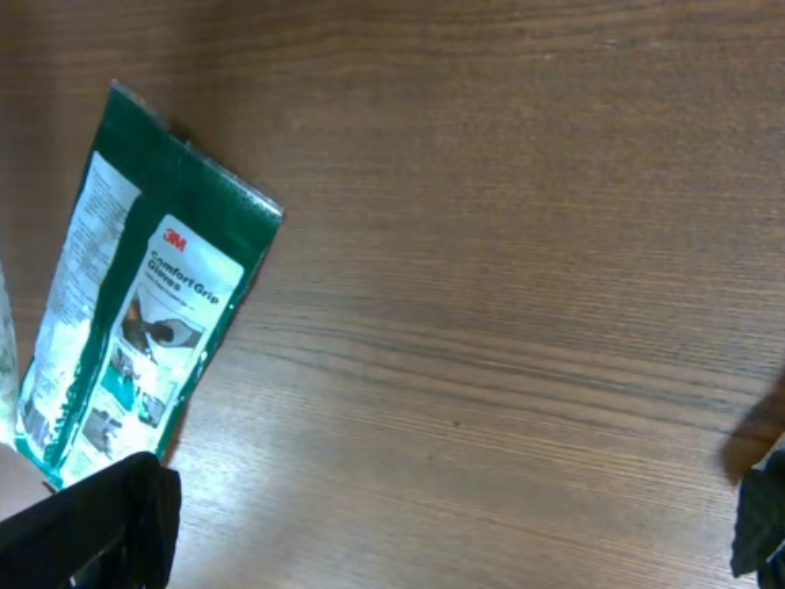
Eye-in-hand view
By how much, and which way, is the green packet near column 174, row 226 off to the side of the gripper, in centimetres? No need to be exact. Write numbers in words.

Fifteen centimetres to the left

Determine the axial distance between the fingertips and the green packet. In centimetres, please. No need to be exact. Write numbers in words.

Twenty-three centimetres

